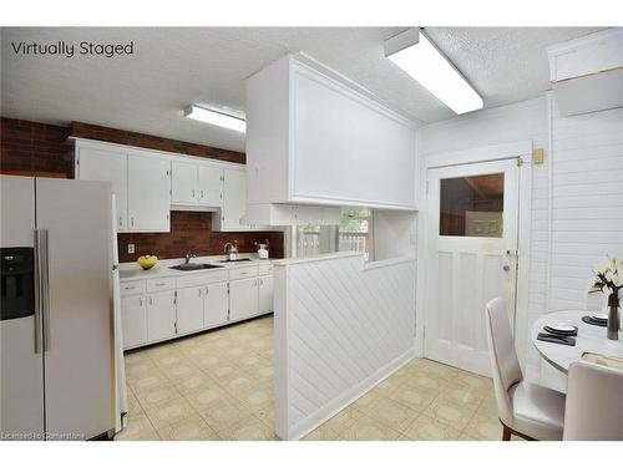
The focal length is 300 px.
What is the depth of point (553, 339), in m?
1.637
